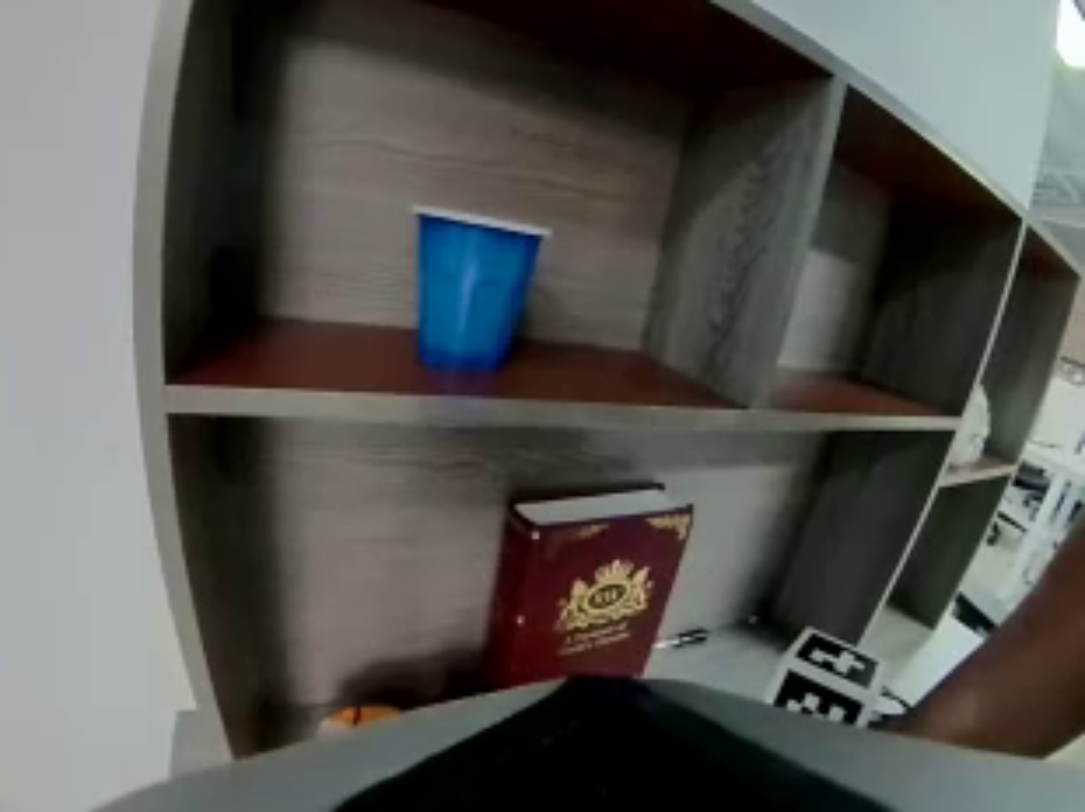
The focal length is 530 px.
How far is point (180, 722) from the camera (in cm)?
33.9
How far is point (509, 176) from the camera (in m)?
0.33
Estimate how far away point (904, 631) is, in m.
0.69
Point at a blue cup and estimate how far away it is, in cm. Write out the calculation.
Pixel: (470, 288)
Edge pixels: (414, 292), (530, 292)
Size in the image = 530 − 414 = 116 px
Real size ≈ 5.8 cm
Distance = focal length × real size ÷ size in the image = 530 × 5.8 ÷ 116 = 26.5 cm
